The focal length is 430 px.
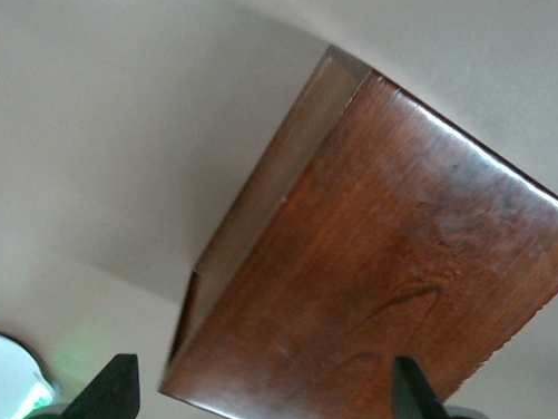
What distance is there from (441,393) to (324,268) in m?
0.194

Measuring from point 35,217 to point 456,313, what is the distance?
51.7cm

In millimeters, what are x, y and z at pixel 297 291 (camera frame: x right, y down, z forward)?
(16, 69, 365)

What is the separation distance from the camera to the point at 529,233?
347 mm

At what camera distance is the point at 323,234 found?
343 millimetres

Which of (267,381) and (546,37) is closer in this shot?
(267,381)

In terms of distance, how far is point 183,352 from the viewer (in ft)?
1.294

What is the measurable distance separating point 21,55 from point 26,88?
0.036 m

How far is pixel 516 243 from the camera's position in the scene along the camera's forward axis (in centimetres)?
35.1

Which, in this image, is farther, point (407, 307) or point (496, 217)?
point (407, 307)

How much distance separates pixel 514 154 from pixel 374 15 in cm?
25.1

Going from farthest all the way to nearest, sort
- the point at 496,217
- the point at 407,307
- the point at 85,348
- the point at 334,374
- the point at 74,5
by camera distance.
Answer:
the point at 85,348
the point at 74,5
the point at 334,374
the point at 407,307
the point at 496,217

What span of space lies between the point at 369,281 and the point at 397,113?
5.59 inches

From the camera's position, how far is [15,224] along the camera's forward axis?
22.42 inches

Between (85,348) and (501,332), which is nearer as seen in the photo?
(501,332)

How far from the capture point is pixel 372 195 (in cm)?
33.0

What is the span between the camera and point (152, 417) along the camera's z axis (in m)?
0.721

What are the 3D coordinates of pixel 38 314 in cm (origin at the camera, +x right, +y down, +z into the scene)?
(-34.9, 15.3, 63.1)

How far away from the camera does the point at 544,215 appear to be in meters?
0.341

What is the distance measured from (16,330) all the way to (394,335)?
55.8 centimetres

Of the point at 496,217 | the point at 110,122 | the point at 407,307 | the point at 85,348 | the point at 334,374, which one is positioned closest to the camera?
the point at 496,217

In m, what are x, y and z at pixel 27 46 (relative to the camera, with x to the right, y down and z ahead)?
(-0.276, -0.179, 0.480)

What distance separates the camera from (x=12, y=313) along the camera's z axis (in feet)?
2.064
